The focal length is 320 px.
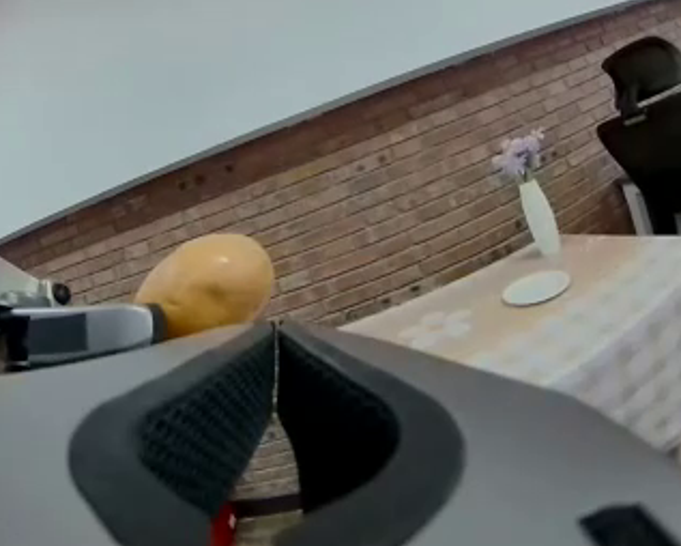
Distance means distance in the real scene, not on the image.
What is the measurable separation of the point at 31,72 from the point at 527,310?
1.936 metres

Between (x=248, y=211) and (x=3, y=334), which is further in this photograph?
(x=248, y=211)

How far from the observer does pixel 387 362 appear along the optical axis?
91mm

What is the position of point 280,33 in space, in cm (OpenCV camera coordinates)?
(-18.4, -81.4, 89.9)

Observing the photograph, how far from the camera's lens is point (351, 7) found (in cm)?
90.3

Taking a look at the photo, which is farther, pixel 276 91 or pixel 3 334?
pixel 276 91

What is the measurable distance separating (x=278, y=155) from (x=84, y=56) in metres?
0.922

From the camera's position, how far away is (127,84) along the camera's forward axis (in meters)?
0.883

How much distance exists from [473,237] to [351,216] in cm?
45.8

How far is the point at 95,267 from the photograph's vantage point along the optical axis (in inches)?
44.69

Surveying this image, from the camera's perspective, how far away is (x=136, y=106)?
2.963ft

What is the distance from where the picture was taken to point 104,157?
3.057 feet

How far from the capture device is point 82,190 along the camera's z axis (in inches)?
37.33

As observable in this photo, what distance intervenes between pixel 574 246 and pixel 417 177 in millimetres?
555

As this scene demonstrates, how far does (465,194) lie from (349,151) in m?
0.457

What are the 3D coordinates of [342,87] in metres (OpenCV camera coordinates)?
(0.026, -0.599, 0.952)

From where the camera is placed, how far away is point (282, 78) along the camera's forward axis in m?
0.930

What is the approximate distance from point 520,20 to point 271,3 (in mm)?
978

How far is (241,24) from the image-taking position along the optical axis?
87.9cm

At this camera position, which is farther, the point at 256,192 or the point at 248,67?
the point at 256,192

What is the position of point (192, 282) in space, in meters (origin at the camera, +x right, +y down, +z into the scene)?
(-0.081, 0.009, 0.173)
